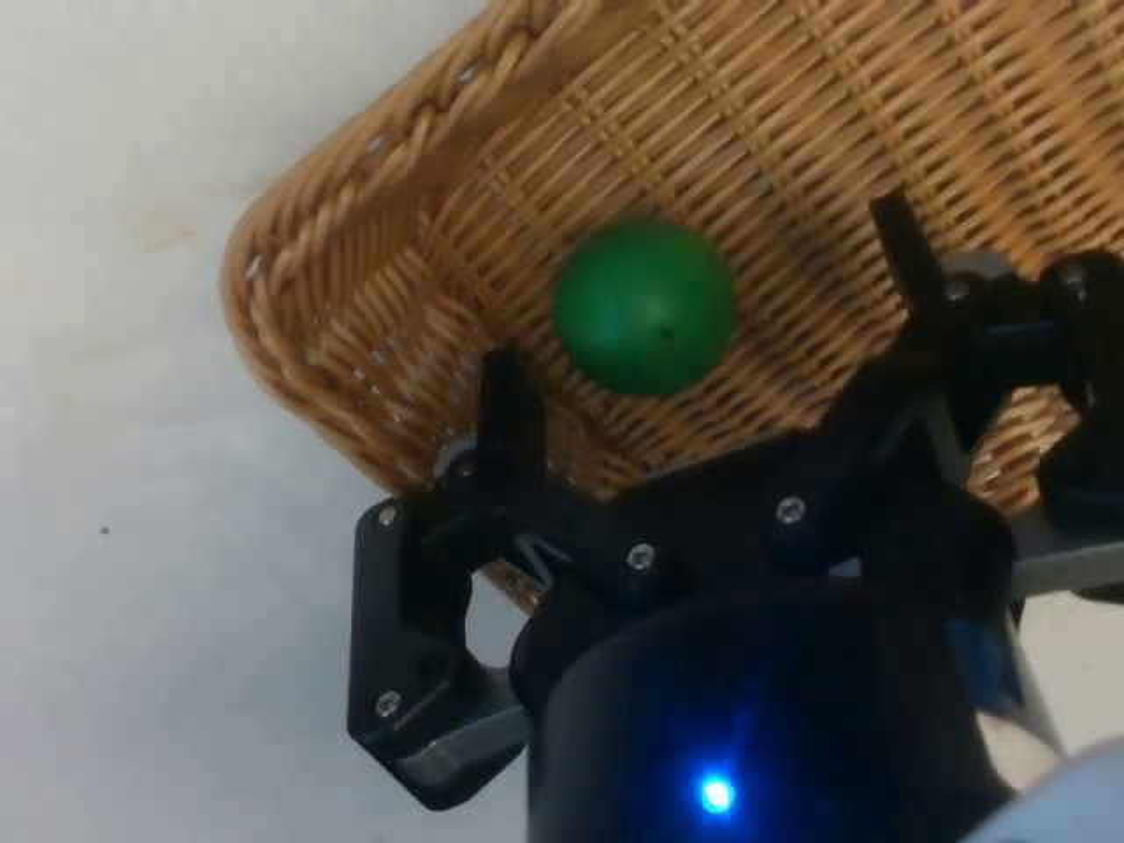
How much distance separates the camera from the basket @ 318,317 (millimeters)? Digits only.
250
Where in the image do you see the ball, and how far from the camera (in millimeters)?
645,304, 246 millimetres
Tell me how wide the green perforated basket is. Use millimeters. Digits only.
not found
